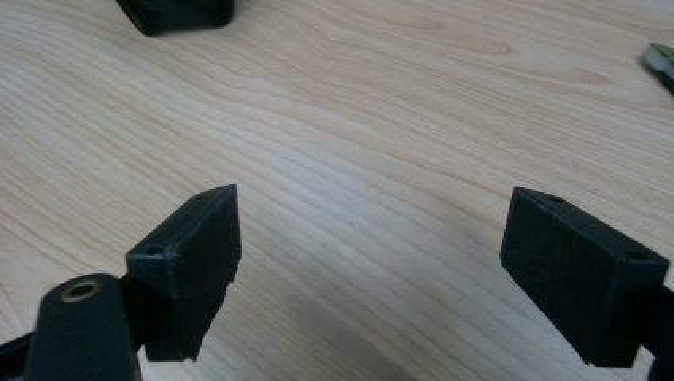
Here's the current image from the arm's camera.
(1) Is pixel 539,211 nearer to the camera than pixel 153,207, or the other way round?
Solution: pixel 539,211
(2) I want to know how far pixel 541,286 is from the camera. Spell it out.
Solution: three inches
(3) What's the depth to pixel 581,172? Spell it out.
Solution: six inches
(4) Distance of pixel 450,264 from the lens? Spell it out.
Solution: five inches
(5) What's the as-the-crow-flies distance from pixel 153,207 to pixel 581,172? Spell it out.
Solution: seven inches
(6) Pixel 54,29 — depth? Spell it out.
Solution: nine inches
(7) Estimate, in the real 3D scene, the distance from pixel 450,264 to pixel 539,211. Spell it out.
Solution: two inches
